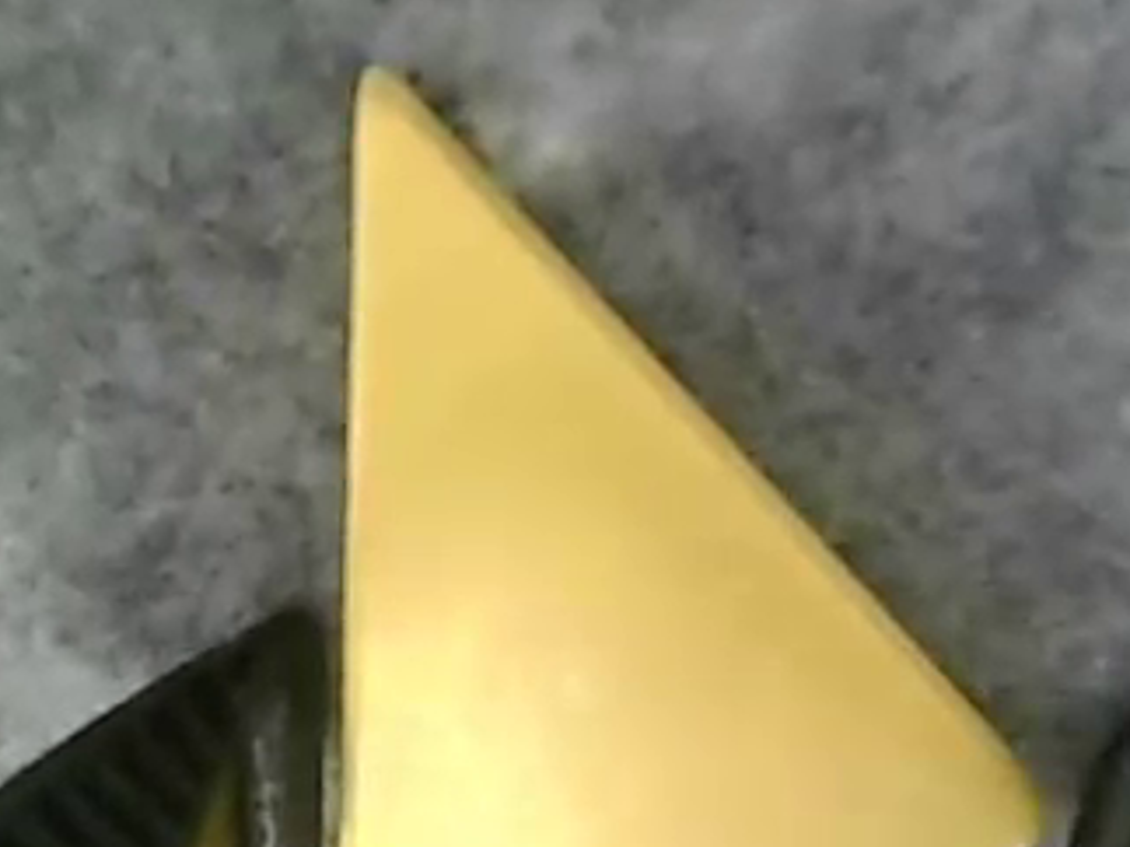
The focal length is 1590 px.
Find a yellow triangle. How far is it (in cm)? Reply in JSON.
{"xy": [655, 764], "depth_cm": 10.9}
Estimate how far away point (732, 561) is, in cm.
10.3
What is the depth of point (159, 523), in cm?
11.3
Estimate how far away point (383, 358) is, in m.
0.101
